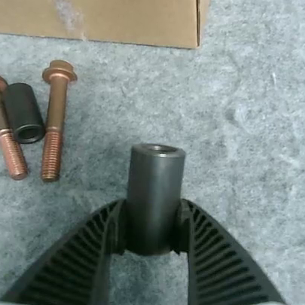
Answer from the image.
Need depth of the upright black sleeve at pixel (156, 182) from the camera. -> approximately 11.3cm
Please compute the straight-line distance between the upright black sleeve at pixel (156, 182) and the spot at pixel (212, 264). -> approximately 3.2cm
Camera-to-spot at pixel (212, 264) range? -> approximately 9.3cm
Is it the spot at pixel (72, 83) or the spot at pixel (248, 295) that's closer to the camera? -> the spot at pixel (248, 295)
Which is the closer of the two, the spot at pixel (105, 245) or the spot at pixel (95, 120)? -> the spot at pixel (105, 245)
